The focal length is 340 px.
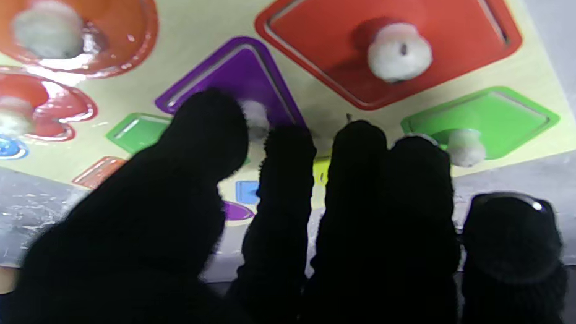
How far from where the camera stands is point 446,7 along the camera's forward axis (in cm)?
7.3

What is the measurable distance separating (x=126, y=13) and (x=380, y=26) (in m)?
0.06

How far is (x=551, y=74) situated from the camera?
0.09 metres

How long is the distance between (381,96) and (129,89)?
81mm

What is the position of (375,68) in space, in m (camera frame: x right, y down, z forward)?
(0.021, -0.022, 0.078)

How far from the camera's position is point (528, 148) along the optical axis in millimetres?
125

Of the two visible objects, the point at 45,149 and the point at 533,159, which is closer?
the point at 533,159

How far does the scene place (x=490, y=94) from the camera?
0.323ft

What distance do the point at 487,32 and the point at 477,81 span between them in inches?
0.72

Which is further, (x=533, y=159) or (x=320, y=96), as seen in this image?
(x=533, y=159)

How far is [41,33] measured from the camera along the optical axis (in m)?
0.08

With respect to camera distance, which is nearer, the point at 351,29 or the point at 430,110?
the point at 351,29

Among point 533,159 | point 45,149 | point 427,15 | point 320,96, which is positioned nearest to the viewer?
point 427,15

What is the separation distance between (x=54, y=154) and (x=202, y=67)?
0.11 meters

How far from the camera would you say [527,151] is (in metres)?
0.13

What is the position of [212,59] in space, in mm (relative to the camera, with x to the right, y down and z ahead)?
(-21, -29, 96)

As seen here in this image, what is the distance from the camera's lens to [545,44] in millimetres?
84

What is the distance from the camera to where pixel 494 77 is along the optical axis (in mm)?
92

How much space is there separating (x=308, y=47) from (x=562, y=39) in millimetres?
66

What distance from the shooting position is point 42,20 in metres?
0.08

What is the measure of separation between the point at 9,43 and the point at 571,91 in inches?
6.54

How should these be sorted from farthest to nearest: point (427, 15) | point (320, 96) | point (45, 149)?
1. point (45, 149)
2. point (320, 96)
3. point (427, 15)

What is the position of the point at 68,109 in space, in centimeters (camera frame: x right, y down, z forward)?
(-8.0, -1.9, 12.9)
